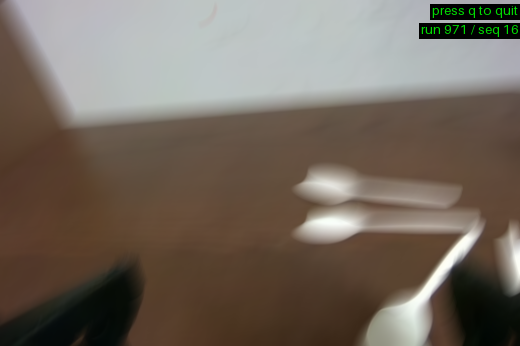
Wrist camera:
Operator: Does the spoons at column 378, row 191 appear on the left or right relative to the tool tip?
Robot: right
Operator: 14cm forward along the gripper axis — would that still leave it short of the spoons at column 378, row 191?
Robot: yes
